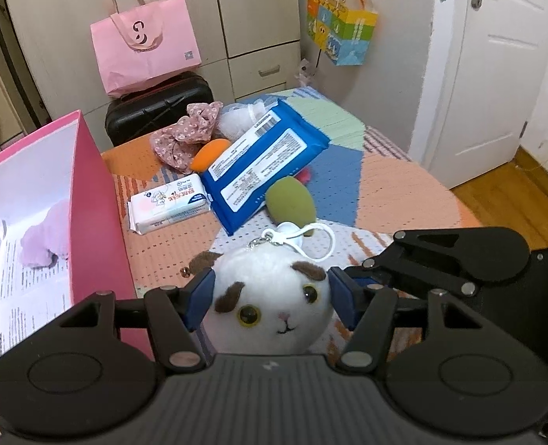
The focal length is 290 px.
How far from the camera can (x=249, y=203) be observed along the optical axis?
268 mm

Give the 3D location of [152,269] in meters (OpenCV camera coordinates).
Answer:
(-0.112, 0.044, 0.254)

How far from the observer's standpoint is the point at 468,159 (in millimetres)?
1030

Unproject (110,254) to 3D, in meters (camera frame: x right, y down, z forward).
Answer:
(-0.130, 0.027, 0.207)

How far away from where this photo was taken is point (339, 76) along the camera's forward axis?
39.45 inches

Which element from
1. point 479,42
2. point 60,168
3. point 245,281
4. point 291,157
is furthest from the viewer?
point 479,42

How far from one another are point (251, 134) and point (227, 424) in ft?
0.892

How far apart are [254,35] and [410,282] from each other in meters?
1.136

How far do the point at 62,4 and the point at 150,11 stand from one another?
0.310 m

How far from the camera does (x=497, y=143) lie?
103.2 cm

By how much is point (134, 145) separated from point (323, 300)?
1.214 ft

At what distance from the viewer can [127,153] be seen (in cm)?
37.5

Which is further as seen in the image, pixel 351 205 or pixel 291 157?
pixel 351 205

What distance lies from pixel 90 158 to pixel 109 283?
0.146 m

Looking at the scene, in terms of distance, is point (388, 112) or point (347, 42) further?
point (388, 112)

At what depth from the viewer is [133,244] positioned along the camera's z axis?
272mm

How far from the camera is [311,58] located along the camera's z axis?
1110 millimetres

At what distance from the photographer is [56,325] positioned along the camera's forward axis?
0.211ft

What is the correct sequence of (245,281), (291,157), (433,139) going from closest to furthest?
(245,281)
(291,157)
(433,139)

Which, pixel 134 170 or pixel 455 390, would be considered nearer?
pixel 455 390

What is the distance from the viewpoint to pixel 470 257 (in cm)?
13.1

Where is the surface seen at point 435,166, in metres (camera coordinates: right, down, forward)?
(0.613, -0.204, 0.972)

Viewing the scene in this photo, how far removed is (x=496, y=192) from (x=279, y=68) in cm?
119.7
